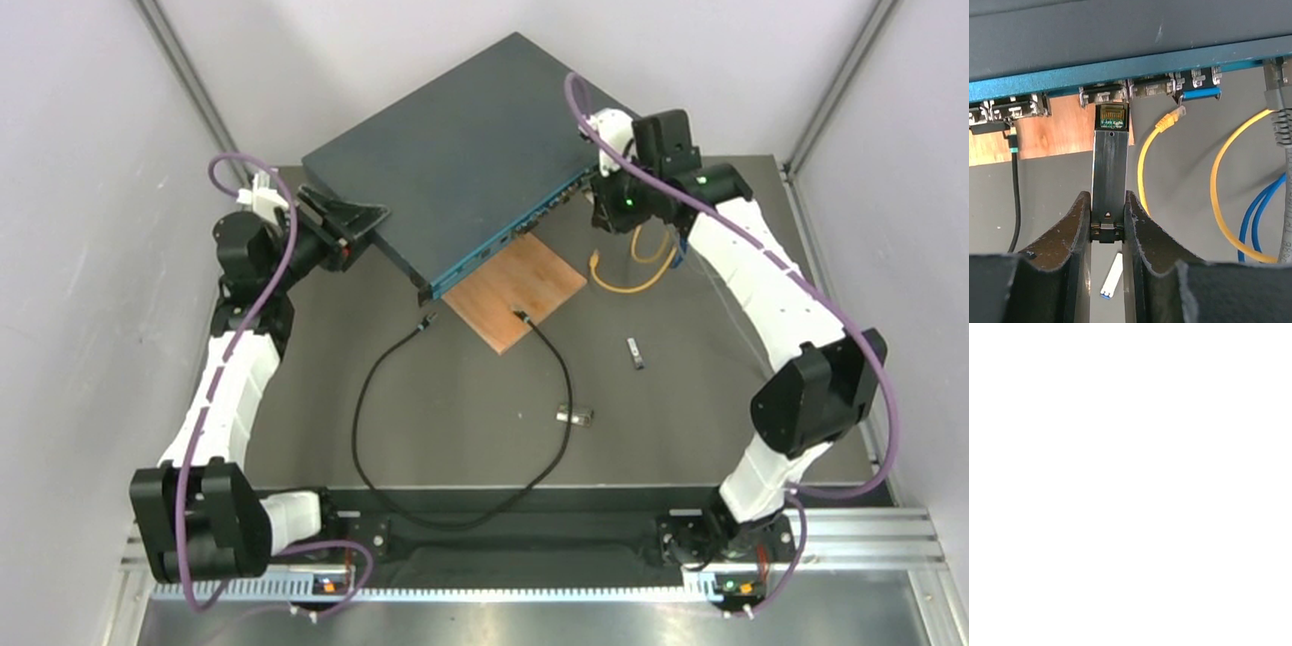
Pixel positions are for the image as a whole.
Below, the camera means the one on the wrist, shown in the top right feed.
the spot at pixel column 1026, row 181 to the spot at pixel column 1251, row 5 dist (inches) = 13.4
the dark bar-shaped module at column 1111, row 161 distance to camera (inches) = 4.8
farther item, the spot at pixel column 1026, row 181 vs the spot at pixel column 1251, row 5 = spot at pixel column 1026, row 181
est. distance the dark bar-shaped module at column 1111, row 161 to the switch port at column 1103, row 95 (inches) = 1.6
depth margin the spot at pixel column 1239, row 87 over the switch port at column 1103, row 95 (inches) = 11.5
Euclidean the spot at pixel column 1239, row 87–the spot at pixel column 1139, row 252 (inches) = 13.8
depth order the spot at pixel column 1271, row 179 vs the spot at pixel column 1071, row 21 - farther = spot at pixel column 1271, row 179
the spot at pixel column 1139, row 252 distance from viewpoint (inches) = 3.0
